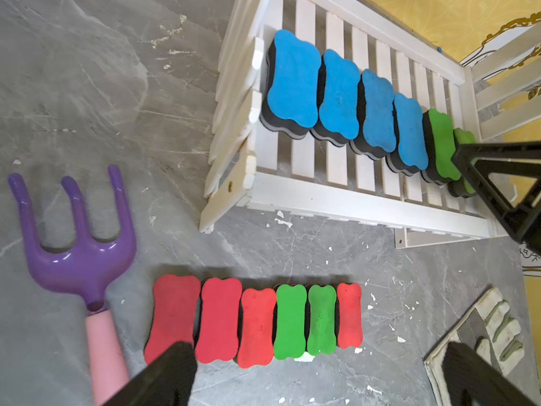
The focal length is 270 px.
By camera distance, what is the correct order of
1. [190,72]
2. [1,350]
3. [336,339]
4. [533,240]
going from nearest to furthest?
[533,240]
[1,350]
[336,339]
[190,72]

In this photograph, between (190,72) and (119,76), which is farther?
(190,72)

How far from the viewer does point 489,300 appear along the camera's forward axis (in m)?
0.434

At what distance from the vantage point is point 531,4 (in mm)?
472

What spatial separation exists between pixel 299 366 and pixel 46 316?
235mm

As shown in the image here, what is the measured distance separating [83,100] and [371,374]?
0.434 m

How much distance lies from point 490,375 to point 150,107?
33.8cm

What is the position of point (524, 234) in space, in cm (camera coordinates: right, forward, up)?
(15.5, 13.8, -1.8)

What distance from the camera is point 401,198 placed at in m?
0.241

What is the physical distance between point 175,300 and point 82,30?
0.268 m

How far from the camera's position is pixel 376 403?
322mm

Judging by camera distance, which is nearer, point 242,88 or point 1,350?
point 242,88

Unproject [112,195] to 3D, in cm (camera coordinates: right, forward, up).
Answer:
(-14.4, 27.9, 0.6)

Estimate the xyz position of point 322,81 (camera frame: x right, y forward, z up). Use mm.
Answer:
(43, 208, 90)

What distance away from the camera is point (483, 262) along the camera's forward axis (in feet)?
1.522

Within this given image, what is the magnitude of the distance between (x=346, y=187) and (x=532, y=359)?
61.5cm

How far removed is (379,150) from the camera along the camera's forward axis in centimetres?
21.7

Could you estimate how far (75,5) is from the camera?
0.307 m

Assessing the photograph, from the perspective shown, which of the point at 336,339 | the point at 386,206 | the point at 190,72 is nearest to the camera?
the point at 386,206

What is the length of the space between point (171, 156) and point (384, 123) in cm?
22.0

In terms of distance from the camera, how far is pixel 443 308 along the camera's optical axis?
398mm

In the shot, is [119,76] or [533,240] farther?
[119,76]

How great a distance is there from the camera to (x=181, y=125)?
0.317 meters
